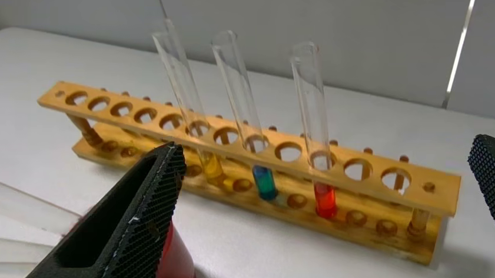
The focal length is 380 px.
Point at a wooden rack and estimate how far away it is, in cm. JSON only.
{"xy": [139, 124], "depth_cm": 35.4}
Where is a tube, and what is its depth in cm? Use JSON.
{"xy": [228, 56], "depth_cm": 24.7}
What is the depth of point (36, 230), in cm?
38.9
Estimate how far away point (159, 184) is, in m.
0.103
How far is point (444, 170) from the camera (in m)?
0.406
